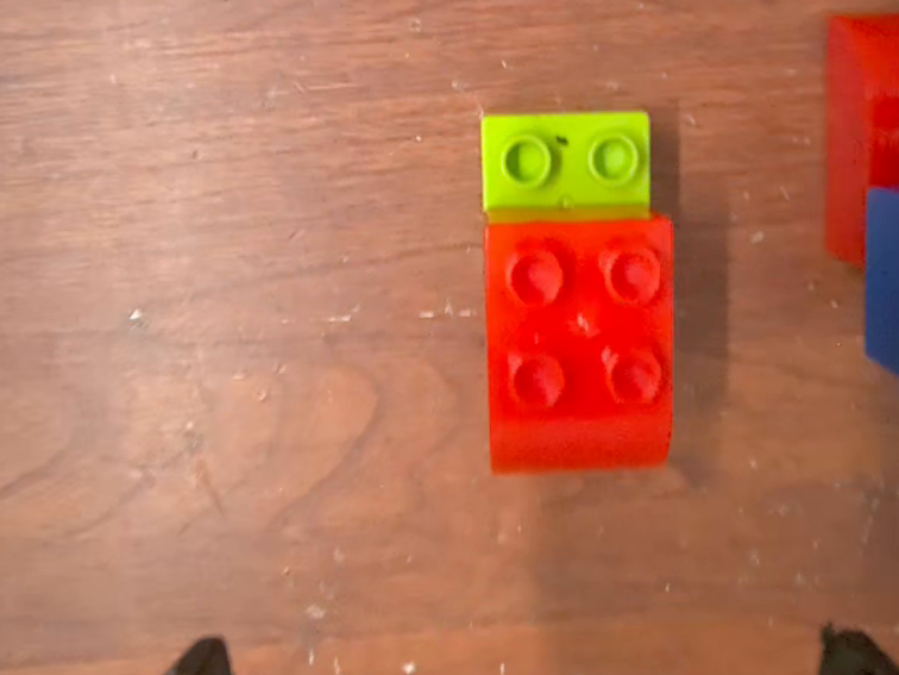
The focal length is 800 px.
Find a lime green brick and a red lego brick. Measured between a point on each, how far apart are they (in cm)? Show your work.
Lime green brick: pixel (555, 163), depth ≈ 14.9 cm
Red lego brick: pixel (579, 277), depth ≈ 13.9 cm
Difference across the image ≈ 2.0 cm
Depth difference = 14.9 − 13.9 = 1.0 cm
Total distance = √(difference across the image² + depth difference²) = √(2.0² + 1.0²) = 2.2 cm
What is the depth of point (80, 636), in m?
0.181
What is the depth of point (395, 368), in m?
0.174
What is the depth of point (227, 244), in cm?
16.8
